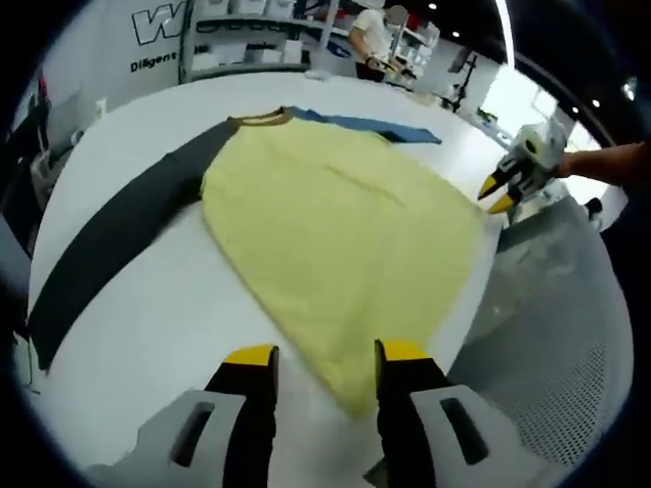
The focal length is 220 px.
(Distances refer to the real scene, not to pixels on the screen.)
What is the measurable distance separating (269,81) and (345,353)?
92.4 cm

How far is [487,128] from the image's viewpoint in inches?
91.26

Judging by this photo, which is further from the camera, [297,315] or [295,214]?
[295,214]

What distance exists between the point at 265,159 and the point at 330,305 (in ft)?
0.661

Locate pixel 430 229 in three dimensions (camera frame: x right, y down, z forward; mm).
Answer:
(128, -17, 244)

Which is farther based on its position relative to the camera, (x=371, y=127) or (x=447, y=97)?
(x=447, y=97)

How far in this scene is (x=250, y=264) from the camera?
0.167m

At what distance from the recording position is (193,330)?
125 mm

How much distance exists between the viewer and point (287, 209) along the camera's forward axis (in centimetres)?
21.2

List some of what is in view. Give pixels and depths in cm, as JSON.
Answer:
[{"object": "white table", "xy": [152, 305], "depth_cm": 12.5}, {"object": "garment", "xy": [346, 233], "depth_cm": 20.8}]

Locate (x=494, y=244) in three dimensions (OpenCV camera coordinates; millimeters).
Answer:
(266, 0, 267)

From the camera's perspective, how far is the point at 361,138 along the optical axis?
0.368m

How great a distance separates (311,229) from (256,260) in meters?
0.060

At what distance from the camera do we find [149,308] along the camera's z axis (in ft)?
0.402

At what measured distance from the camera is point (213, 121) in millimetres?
336

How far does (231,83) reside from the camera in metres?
0.597

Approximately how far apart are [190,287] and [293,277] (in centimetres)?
8.3

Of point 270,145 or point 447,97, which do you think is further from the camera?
point 447,97
